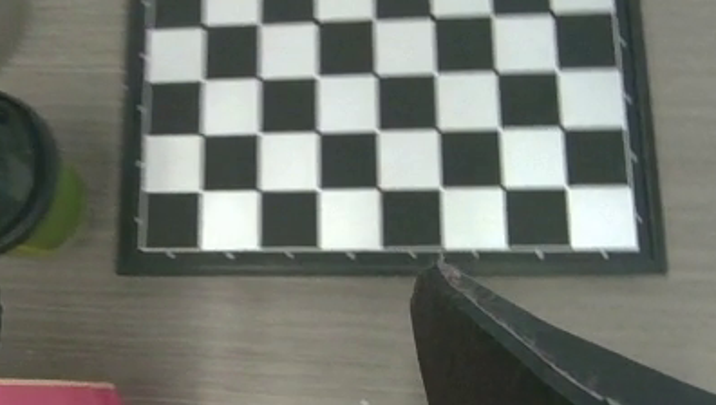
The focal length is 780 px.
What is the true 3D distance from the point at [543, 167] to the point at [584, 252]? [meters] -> 0.054 meters
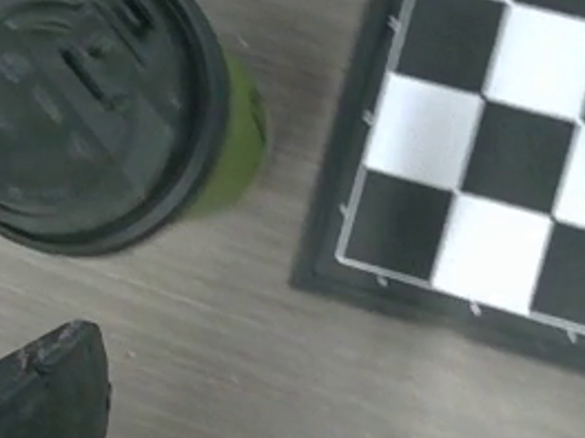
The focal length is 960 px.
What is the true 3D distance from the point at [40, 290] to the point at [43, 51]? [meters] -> 0.151 meters
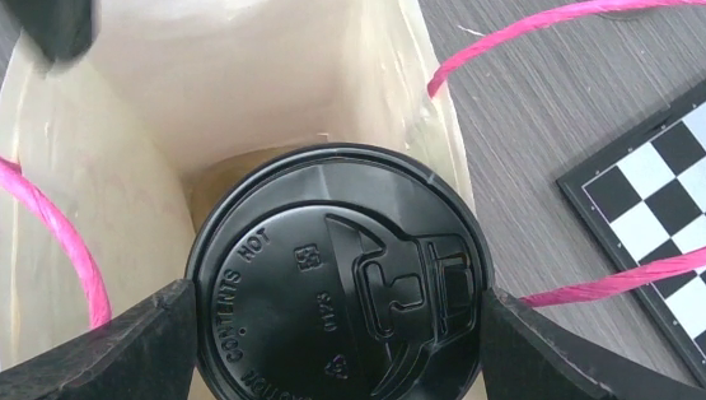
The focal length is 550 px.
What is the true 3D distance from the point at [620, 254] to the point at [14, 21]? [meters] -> 0.425 meters
